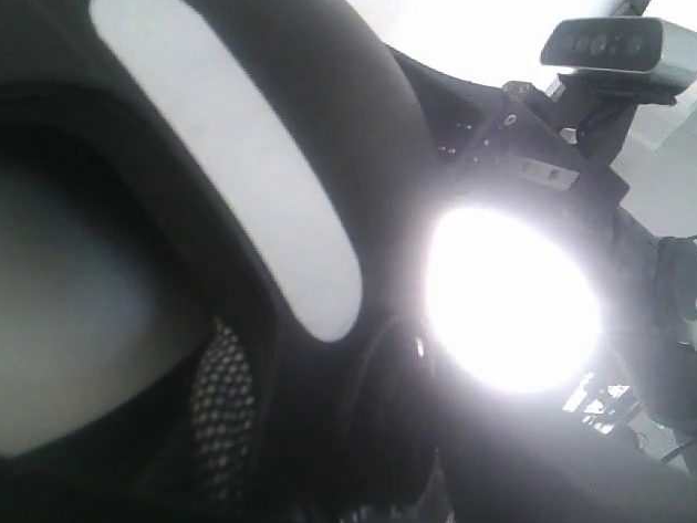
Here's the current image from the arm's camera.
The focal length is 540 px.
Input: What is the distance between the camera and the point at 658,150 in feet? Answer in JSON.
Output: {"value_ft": 15.5}
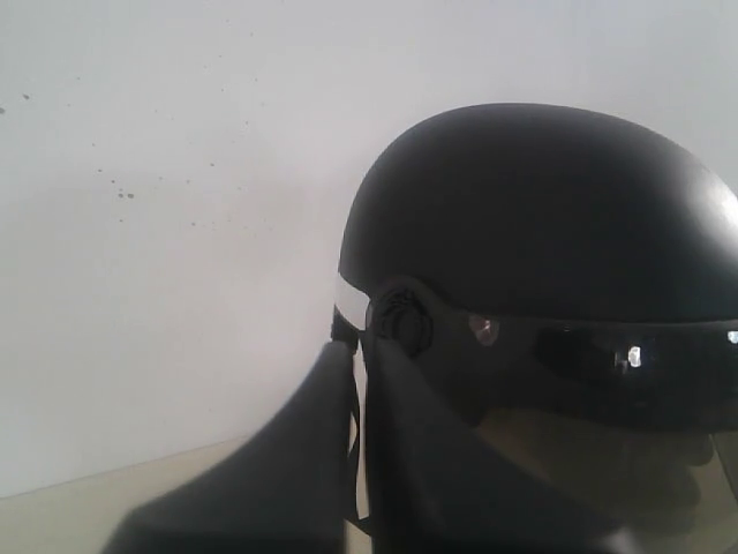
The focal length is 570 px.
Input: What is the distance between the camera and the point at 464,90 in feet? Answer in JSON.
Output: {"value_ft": 2.5}
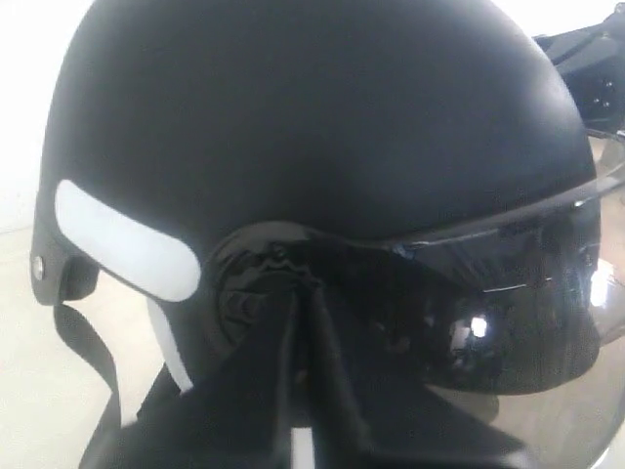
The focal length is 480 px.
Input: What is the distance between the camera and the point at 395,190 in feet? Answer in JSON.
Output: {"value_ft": 0.4}
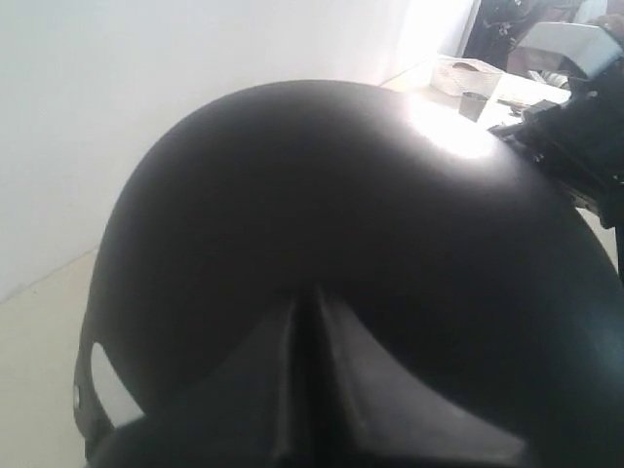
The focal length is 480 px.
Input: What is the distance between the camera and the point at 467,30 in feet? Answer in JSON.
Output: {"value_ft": 7.9}
